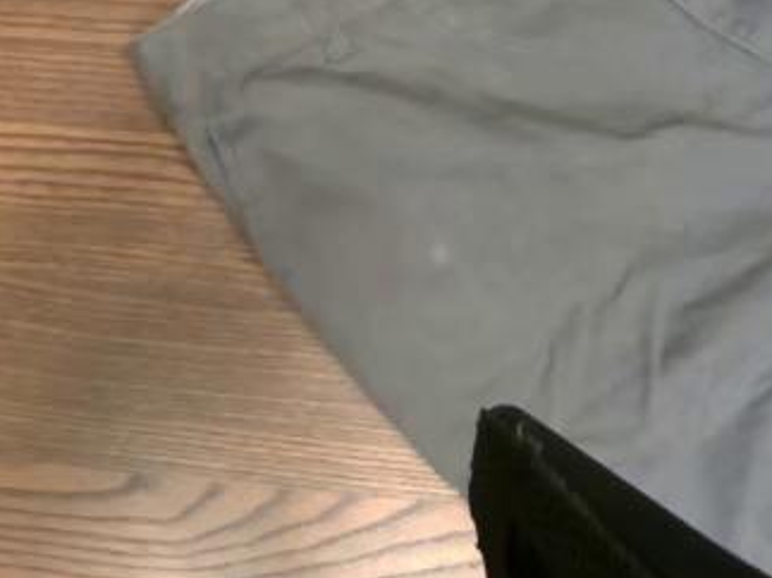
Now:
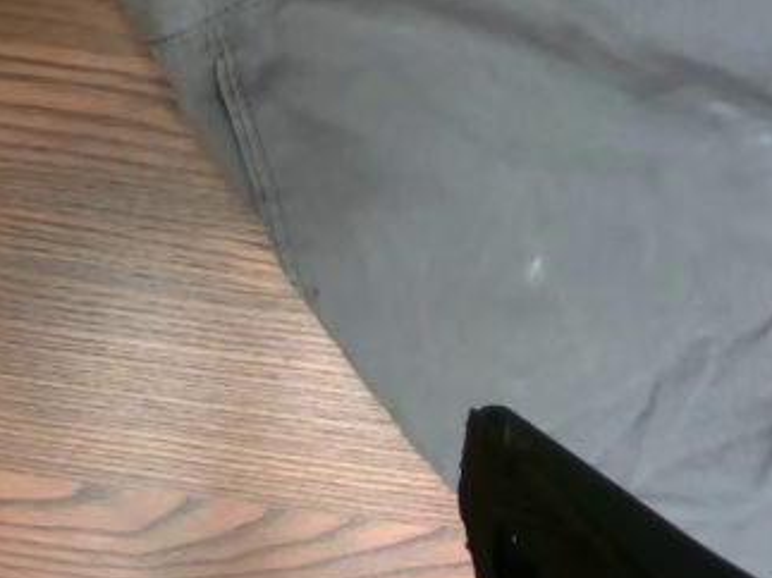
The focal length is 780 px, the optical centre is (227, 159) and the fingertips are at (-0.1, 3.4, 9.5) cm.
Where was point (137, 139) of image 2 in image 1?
[164, 188]
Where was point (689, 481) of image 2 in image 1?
[596, 421]
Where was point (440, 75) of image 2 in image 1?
[353, 121]
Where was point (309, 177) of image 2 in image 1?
[278, 201]
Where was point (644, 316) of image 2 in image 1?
[527, 288]
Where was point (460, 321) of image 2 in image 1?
[397, 303]
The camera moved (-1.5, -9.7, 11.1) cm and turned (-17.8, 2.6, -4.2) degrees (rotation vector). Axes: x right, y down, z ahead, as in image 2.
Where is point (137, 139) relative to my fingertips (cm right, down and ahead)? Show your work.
Same point in image 1: (164, 188)
Lens distortion: small
Without the rotation = (164, 188) rotated by (17.8, -2.6, 4.2) degrees = (132, -66)
Shift in y = -66 - 139 = -205 px
Pixels from centre = -66 - 159 = -225 px
Depth = (focal length * move down - pixels from centre * move ahead) / shift = (780 * (-9.7) - (-225) * 11.1) / (-205) = (-7566 - (-2497.5)) / (-205) = -5068.5 / (-205) = 24.7 cm
Right of the camera = (x - centre x) * depth / focal length = (137 - 227) * 24.7 / 780 = -2.9 cm
Down from the camera = (y - centre y) * depth / focal length = (139 - 159) * 24.7 / 780 = -0.6 cm
Offset = (right, down, depth) - fingertips = (-2.9, -0.6, 24.7) - (-0.1, 3.4, 9.5) = (-2.8, -4.0, 15.2) cm
Would closing now pinch that exact spot? no
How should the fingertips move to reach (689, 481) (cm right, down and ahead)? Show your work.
Same point in image 1: (596, 421)
Lens distortion: small
Without the rotation = (596, 421) rotated by (17.8, -2.6, 4.2) degrees = (524, 190)
Shift in y = 190 - 481 = -291 px
Pixels from centre = 190 - 159 = 31 px
Depth = (focal length * move down - pixels from centre * move ahead) / shift = (780 * (-9.7) - 31 * 11.1) / (-291) = (-7566 - 344.1) / (-291) = -7910.1 / (-291) = 27.2 cm
Right of the camera ≈ 16.3 cm
Down from the camera ≈ 11.4 cm
Offset = (right, down, depth) - fingertips = (16.3, 11.4, 27.2) - (-0.1, 3.4, 9.5) = (16.4, 8.0, 17.7) cm
Would closing now pinch that exact spot? no
